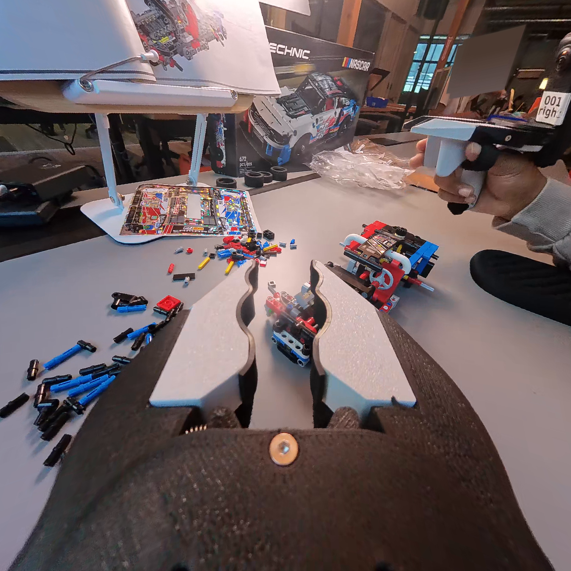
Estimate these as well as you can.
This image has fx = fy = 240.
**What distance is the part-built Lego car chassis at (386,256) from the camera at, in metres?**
0.256 m.

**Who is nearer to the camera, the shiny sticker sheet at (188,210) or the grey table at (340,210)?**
The shiny sticker sheet.

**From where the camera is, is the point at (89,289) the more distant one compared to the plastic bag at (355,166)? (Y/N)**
N.

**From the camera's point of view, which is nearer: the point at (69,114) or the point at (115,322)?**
The point at (115,322).

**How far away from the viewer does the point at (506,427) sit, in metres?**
0.188 m.

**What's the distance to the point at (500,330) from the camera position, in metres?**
0.271 m.

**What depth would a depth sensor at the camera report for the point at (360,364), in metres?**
0.073 m.

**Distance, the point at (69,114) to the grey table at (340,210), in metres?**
1.566 m.

